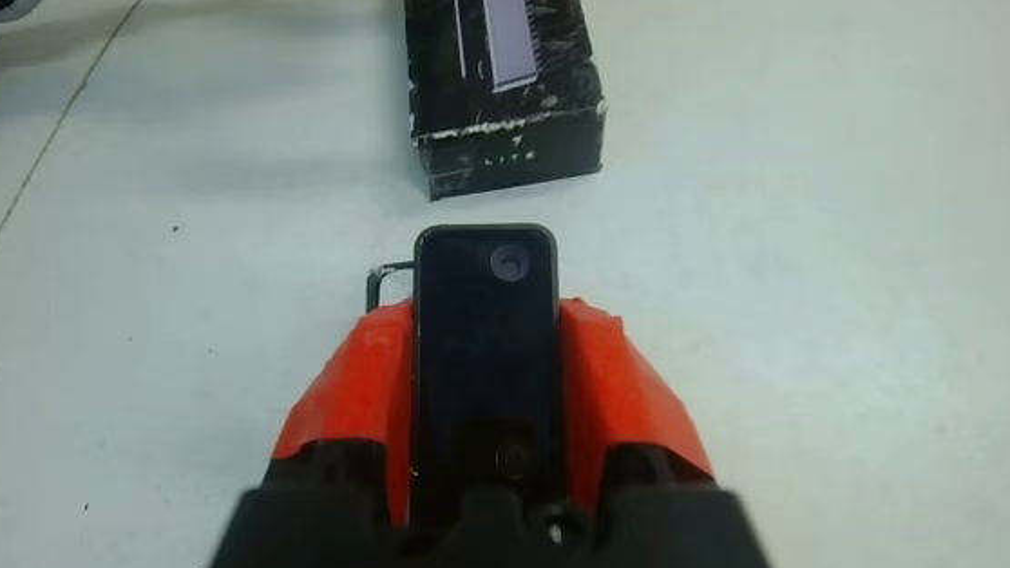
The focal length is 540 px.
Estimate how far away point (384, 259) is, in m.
0.163
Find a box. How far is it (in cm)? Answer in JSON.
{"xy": [507, 107], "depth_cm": 14.6}
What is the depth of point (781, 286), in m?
0.144
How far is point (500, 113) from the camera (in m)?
0.146
